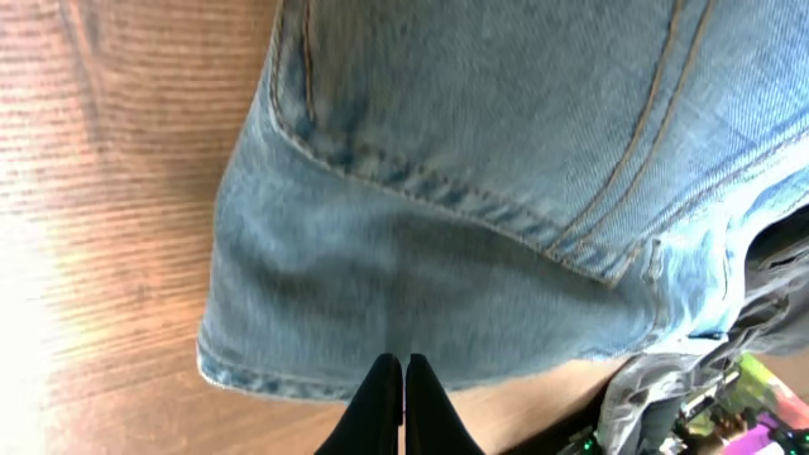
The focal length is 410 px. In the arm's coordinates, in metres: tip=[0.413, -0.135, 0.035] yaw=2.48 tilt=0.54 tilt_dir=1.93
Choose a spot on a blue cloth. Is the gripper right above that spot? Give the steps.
Blue cloth: at (518, 166)
Going straight down, the gripper lands at: (352, 282)
Offset right in the picture ≈ 0.050 m
Offset up in the picture ≈ 0.026 m
Picture right, in the arm's axes = (cos(yaw), sin(yaw)) = (cos(2.48), sin(2.48)) = (-0.789, 0.614)
Picture up, in the arm's axes = (-sin(yaw), cos(yaw)) = (-0.614, -0.789)
Move = offset right · picture right + offset up · picture up = 0.050 · (-0.789, 0.614) + 0.026 · (-0.614, -0.789) = (-0.055, 0.010) m
Goal = tip + move = (0.413, -0.135) + (-0.055, 0.010) = (0.358, -0.125) m
Length of the move = √((-0.055)² + 0.010²) = 0.056 m
Lined up (within 0.02 m)? 0.056 ≥ 0.02, so no
